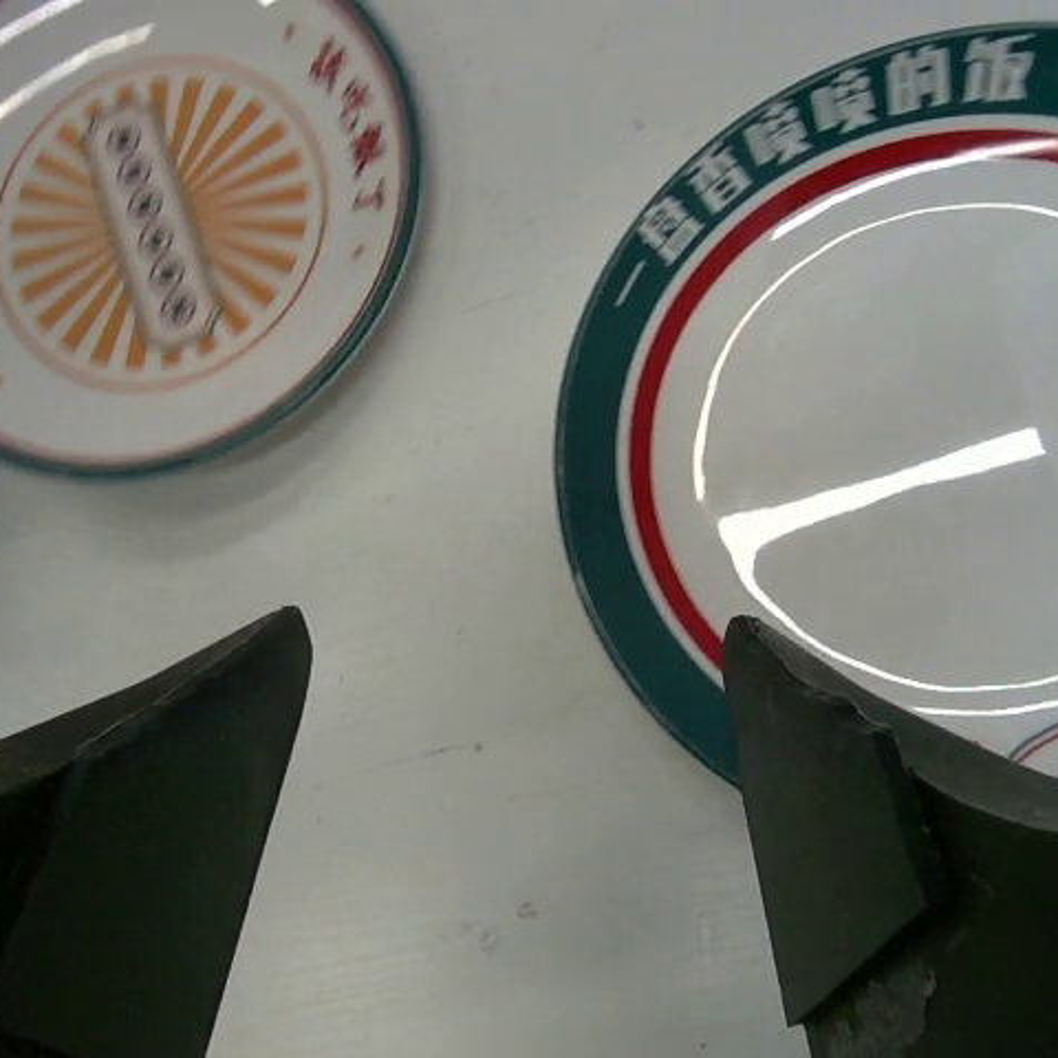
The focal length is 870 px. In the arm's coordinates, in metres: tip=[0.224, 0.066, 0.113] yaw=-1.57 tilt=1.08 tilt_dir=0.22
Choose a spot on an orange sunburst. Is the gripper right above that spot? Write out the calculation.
Orange sunburst: pixel (142, 221)
Spot straight below the gripper: (641, 650)
Gap right in the picture ≈ -0.198 m
Gap up in the picture ≈ 0.163 m
Picture right, in the arm's axes = (cos(yaw), sin(yaw)) = (cos(-1.57), sin(-1.57)) = (0.001, -1.000)
Picture up, in the arm's axes = (-sin(yaw), cos(yaw)) = (1.000, 0.001)
Move = gap right * picture right + gap up * picture up = -0.198 * (0.001, -1.000) + 0.163 * (1.000, 0.001) = (0.163, 0.198) m
New position = tip + move = (0.224, 0.066) + (0.163, 0.198) = (0.387, 0.264) m
Distance to move = sqrt(0.163^2 + 0.198^2) = 0.256 m
Lined up (within 0.02 m)? 0.256 >= 0.02, so no
